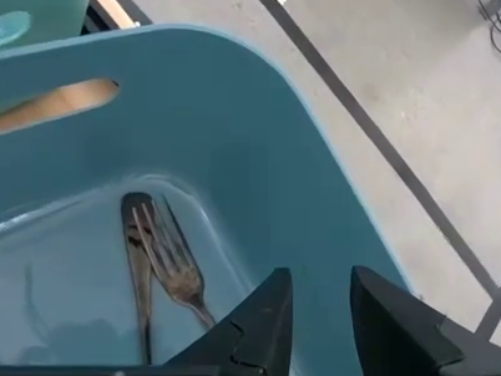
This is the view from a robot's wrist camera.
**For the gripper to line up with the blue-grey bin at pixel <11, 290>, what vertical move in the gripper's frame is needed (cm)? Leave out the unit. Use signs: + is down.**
5.7

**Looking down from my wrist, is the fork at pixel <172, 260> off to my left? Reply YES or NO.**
YES

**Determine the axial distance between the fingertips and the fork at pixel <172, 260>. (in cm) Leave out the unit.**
12.9

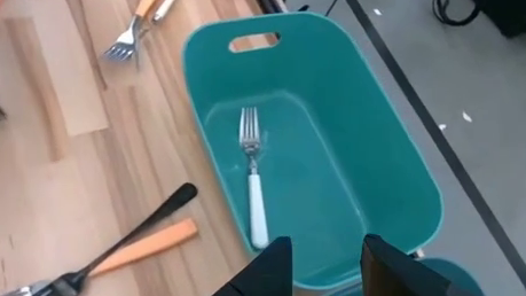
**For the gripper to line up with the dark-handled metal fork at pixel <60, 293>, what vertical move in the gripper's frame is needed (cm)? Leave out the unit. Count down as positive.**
15.4

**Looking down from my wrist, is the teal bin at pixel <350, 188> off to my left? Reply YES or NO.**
NO

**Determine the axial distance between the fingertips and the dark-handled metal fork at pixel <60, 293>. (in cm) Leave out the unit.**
18.5

